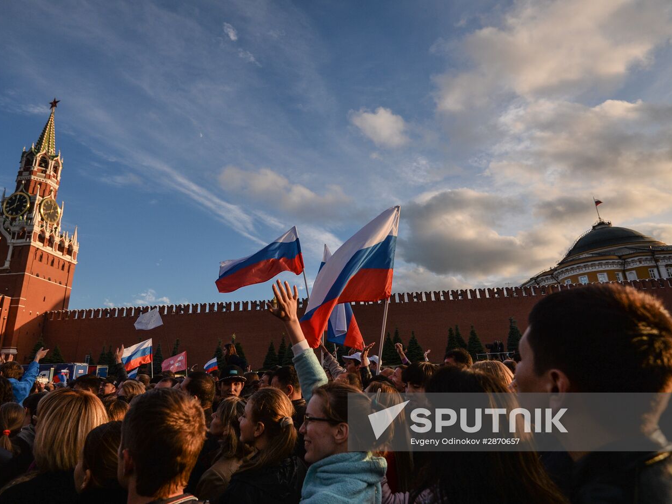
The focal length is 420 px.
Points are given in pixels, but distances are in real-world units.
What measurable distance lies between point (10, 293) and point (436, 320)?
38075 mm

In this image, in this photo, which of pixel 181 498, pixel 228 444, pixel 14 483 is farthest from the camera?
pixel 228 444

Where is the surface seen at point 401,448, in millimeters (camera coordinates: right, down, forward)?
(338, 1023, 2191)

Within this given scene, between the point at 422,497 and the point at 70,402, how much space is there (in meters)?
1.99

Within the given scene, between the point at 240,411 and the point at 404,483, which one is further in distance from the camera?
the point at 240,411

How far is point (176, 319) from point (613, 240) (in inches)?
1645

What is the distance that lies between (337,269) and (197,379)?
8.34ft

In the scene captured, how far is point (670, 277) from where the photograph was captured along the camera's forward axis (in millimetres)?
37739

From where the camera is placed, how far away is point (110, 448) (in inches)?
77.7

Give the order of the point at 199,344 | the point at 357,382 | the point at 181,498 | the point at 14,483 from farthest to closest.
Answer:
the point at 199,344 > the point at 357,382 > the point at 14,483 > the point at 181,498

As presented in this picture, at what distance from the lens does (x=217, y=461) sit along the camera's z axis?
2.69 metres

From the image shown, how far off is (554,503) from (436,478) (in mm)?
355

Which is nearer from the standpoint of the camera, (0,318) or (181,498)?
(181,498)

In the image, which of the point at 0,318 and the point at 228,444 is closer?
the point at 228,444

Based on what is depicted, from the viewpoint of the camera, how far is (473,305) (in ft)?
108

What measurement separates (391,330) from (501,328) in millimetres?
8207

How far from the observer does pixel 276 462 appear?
2369 millimetres

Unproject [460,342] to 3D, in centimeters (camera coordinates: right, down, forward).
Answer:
(894, 648, 3041)

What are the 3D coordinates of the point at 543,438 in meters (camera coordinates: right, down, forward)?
(0.79, 0.72, 1.64)

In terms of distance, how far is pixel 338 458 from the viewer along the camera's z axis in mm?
1914

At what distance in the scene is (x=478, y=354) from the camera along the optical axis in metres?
27.5

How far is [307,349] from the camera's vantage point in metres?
2.64

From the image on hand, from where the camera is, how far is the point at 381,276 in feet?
19.2
